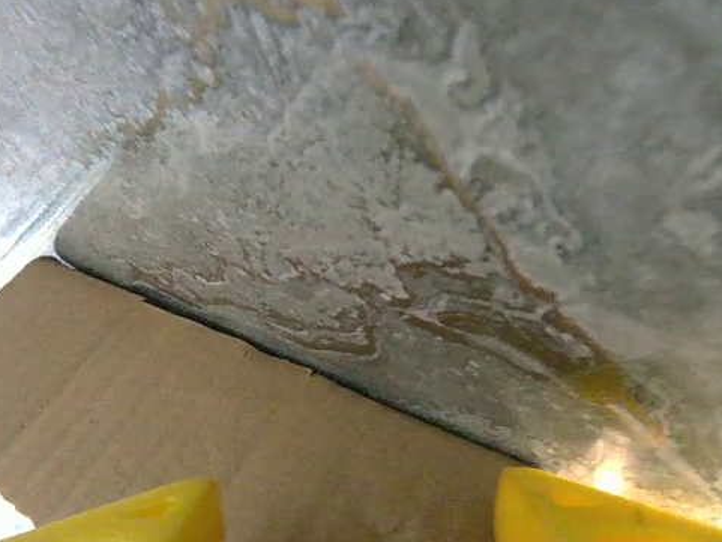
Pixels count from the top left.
Work out how far point 577,500 is from the camera's viewpoint. [inches]
Answer:
3.1 inches
the depth at point 700,410 (inches)?
Answer:
2.3 inches
How far back from the lens is point 415,32 (inches)?
Answer:
1.6 inches
point 544,536 further from lens than point 427,467
Answer:
nope
In this picture, how far from the camera is point 333,494 (inches)?
Answer:
4.1 inches
